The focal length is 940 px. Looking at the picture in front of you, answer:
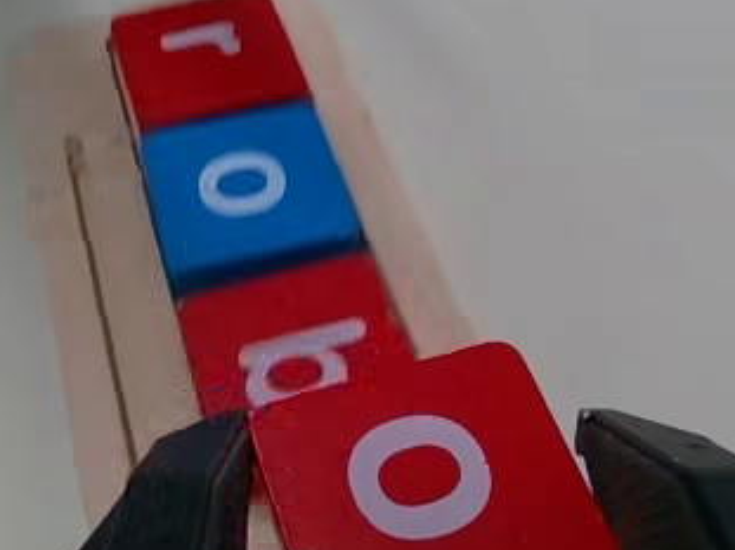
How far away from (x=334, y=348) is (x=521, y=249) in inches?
1.66

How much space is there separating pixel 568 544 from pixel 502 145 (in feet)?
0.304

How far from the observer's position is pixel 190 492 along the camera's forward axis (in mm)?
82

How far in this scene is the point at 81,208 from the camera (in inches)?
6.08

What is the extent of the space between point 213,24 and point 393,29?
36mm

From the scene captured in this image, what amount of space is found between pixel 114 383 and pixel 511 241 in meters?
0.069

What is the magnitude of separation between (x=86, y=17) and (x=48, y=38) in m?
0.011

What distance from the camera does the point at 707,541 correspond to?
0.242ft

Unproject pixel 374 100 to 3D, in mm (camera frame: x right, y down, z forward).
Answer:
(1, -32, 177)

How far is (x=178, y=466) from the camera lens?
0.287 ft

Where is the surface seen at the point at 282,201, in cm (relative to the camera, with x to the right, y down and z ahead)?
(-1.4, -1.1, 14.9)

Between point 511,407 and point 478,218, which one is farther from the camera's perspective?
point 478,218

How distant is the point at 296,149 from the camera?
156 mm

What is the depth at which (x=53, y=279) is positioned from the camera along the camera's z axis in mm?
146

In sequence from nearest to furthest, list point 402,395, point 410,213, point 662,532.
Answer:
point 662,532 → point 402,395 → point 410,213

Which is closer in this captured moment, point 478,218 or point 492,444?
point 492,444

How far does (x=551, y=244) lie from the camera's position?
0.159 meters

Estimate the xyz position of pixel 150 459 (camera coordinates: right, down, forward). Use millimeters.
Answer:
(-21, 18, 90)

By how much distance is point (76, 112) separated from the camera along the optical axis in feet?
0.547

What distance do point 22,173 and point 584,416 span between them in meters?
0.108

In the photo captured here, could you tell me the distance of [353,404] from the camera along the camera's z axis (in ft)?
0.340

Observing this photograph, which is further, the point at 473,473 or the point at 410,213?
the point at 410,213

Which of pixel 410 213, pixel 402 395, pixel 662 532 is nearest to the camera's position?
pixel 662 532
